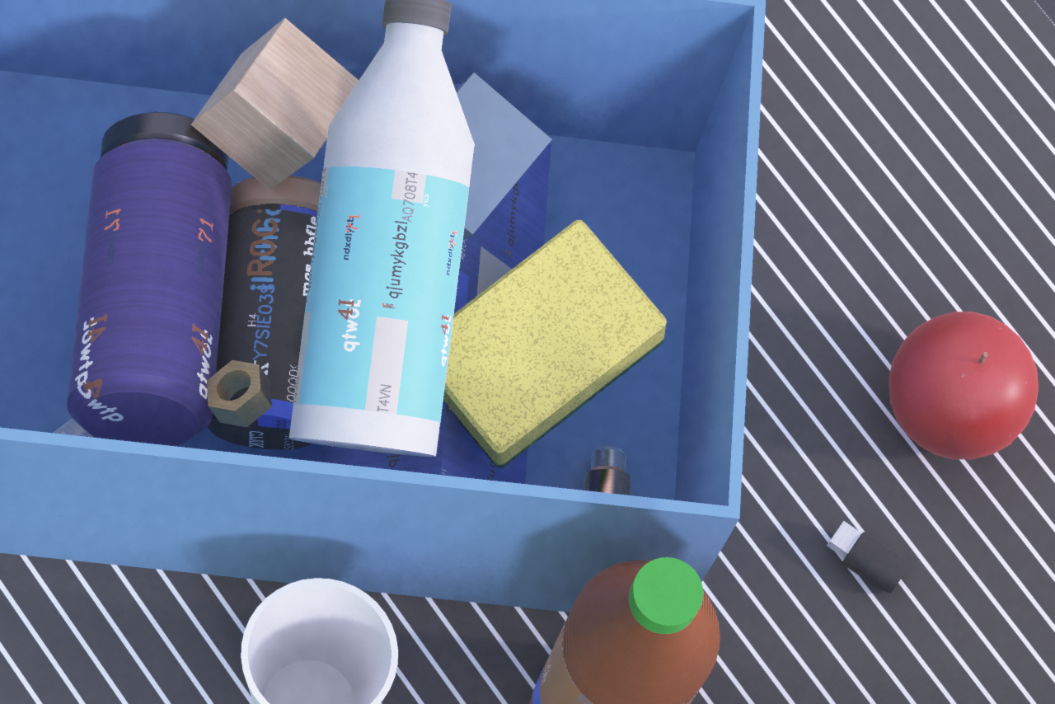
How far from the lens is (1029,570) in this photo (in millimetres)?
1568

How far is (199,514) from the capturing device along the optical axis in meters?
1.430

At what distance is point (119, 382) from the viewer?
1392 mm

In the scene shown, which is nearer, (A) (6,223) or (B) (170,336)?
(B) (170,336)

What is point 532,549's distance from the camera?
1.442 meters

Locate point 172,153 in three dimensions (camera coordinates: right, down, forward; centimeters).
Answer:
(-16.5, -9.2, 145.2)

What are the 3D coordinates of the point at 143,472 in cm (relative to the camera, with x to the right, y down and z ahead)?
(-17.0, 5.3, 138.0)

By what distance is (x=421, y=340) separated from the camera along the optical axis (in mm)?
1369

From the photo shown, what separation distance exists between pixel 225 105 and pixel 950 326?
37.8cm

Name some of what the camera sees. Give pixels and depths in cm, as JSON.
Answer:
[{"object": "cube", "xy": [276, 104], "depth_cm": 143.5}, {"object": "plug", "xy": [868, 557], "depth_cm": 154.3}]

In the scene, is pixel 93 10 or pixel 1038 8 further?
pixel 1038 8

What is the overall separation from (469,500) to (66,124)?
346 millimetres

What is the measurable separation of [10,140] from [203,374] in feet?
0.779

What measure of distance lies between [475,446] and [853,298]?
0.250 meters

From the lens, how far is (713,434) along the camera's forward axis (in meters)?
1.450

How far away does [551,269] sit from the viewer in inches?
56.91

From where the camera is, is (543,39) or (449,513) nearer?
(449,513)

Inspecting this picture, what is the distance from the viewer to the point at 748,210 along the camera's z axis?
143.3cm
